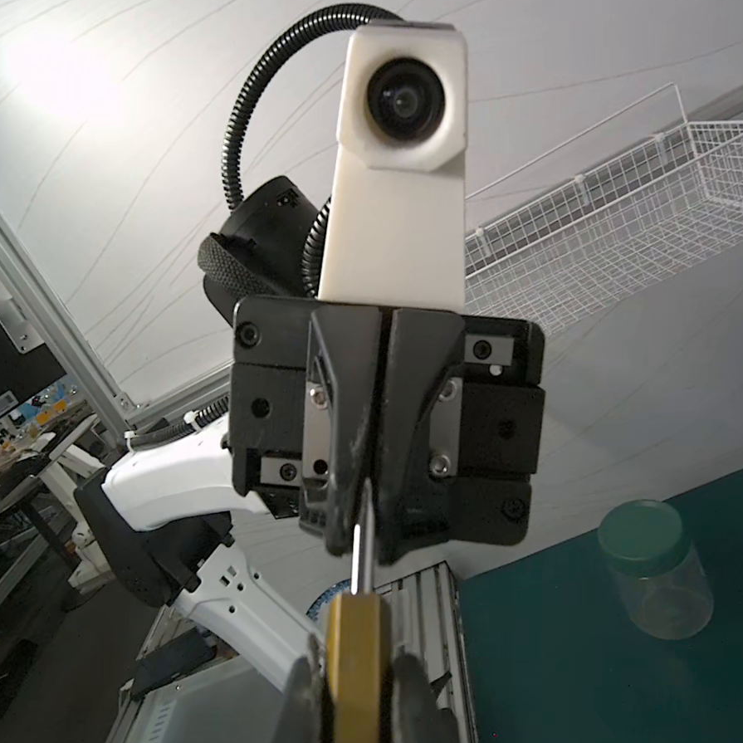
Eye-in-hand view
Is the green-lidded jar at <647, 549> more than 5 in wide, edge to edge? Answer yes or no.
No.
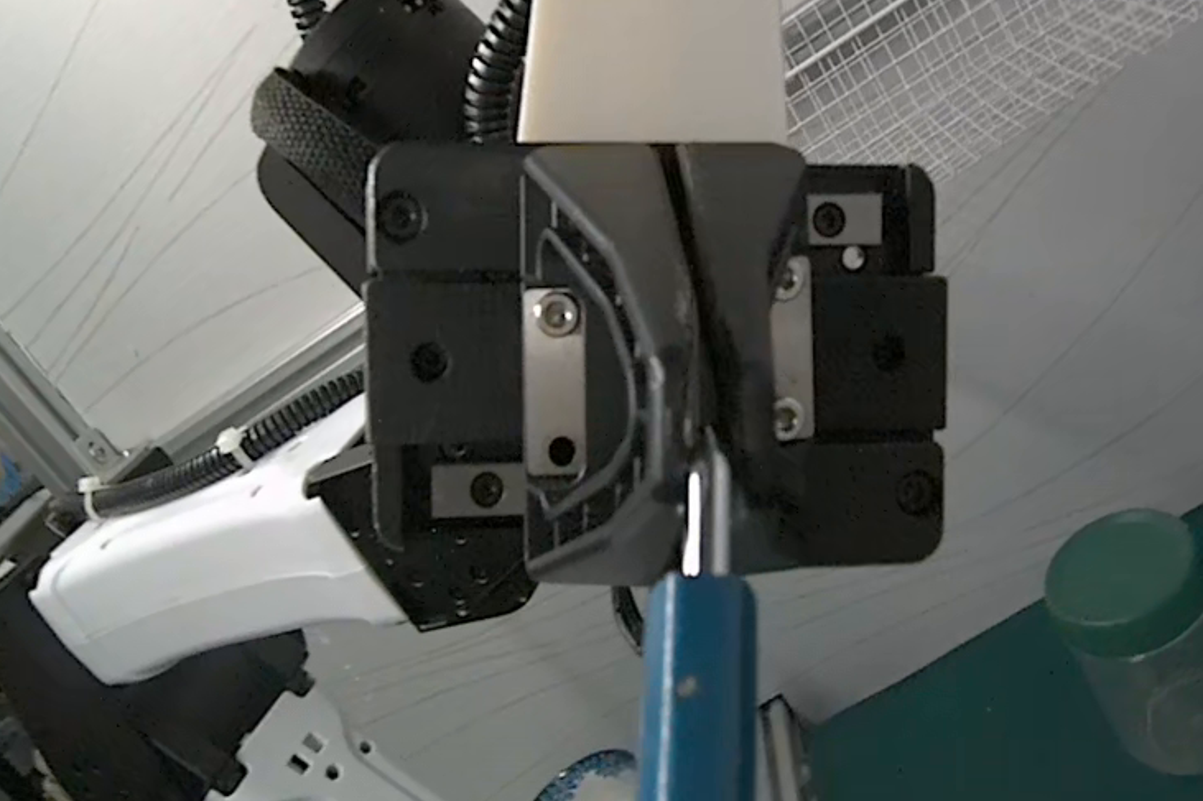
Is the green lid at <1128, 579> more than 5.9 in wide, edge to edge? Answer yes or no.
No.
